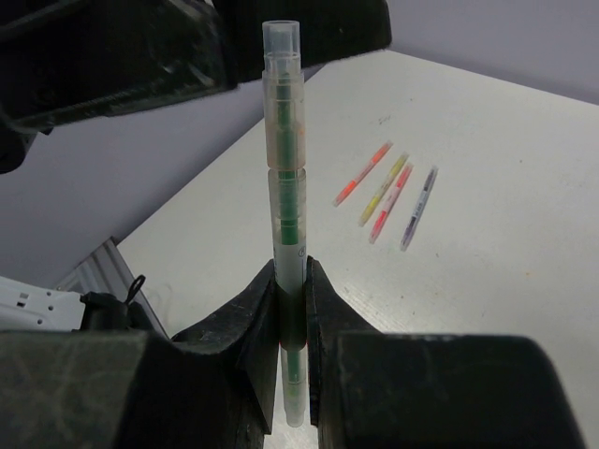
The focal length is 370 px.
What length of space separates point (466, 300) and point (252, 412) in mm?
429

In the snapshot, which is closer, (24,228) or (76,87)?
(76,87)

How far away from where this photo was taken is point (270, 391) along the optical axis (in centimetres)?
10.9

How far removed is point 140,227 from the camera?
0.74 meters

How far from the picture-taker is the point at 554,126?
54.7cm

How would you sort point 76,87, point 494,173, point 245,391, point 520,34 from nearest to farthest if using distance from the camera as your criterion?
1. point 245,391
2. point 76,87
3. point 494,173
4. point 520,34

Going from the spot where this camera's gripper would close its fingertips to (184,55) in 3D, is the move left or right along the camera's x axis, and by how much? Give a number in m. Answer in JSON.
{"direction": "left", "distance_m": 0.018}

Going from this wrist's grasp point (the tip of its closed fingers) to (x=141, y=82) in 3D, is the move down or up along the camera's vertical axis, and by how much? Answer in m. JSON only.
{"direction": "up", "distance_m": 0.049}

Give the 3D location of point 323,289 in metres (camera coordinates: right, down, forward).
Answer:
(0.005, 0.019, 0.107)

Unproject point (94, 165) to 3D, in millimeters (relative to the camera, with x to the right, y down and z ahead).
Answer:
(-389, -105, 666)

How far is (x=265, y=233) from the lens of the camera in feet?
2.04

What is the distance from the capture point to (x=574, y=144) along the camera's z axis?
52.0cm

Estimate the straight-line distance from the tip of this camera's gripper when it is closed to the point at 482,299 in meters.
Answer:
0.37

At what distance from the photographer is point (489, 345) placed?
3.3cm

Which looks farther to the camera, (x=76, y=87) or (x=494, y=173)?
(x=494, y=173)

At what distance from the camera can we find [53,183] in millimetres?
639

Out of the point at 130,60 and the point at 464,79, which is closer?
the point at 130,60

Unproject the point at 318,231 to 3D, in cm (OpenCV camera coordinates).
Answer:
(1.8, 1.4, 58.6)

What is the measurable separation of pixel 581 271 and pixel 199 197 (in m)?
0.62

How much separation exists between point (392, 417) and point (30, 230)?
2.626 feet

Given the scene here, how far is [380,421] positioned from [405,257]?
1.637ft

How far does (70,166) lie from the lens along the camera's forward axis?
0.64 m

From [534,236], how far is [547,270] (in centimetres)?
4.9

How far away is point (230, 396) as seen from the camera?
0.199 ft

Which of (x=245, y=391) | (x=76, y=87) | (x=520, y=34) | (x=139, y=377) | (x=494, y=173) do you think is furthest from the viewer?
(x=520, y=34)

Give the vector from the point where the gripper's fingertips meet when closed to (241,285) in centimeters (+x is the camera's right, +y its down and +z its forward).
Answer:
(-9.9, 8.1, 43.0)
